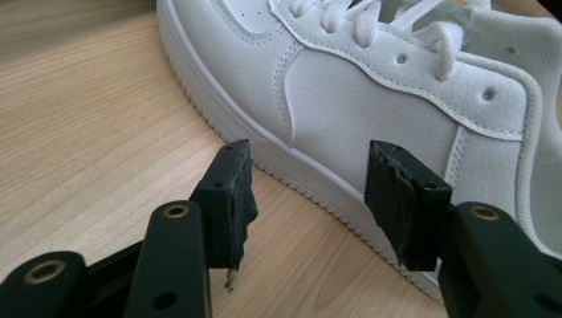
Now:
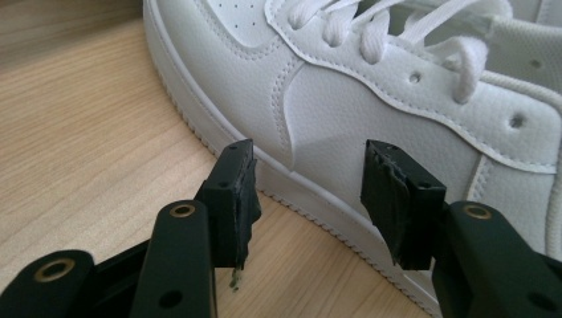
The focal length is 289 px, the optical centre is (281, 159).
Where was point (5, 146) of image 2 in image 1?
[31, 120]
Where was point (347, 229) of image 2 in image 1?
[342, 205]
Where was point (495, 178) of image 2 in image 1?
[470, 146]
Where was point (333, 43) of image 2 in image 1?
[329, 29]
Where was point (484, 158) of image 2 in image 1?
[461, 128]
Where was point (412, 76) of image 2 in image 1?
[399, 57]
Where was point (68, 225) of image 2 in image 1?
[86, 193]
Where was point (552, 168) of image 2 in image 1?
[519, 136]
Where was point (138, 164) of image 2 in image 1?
[150, 142]
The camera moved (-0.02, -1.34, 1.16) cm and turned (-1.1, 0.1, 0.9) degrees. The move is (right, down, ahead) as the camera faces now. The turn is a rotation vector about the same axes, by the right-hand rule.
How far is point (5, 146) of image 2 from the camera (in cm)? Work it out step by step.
Match in image 1: (31, 120)
Lens distortion: small
With the camera's turn undone = (31, 120) rotated by (1.1, -0.1, -0.9) degrees = (29, 118)
Disparity in y = 118 - 146 = -28 px
Pixels from centre = 118 - 159 = -41 px
Depth = (focal length * move down - pixels from centre * move ahead) / disparity = (289 * (-1.34) - (-41) * 1.16) / (-28) = (-387.26 - (-47.56)) / (-28) = -339.7 / (-28) = 12.1 cm
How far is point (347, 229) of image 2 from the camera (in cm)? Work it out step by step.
Match in image 1: (342, 205)
Lens distortion: small
With the camera's turn undone = (342, 205) rotated by (1.1, -0.1, -0.9) degrees = (342, 198)
Disparity in y = 198 - 229 = -31 px
Pixels from centre = 198 - 159 = 39 px
Depth = (focal length * move down - pixels from centre * move ahead) / disparity = (289 * (-1.34) - 39 * 1.16) / (-31) = (-387.26 - 45.24) / (-31) = -432.5 / (-31) = 14.0 cm
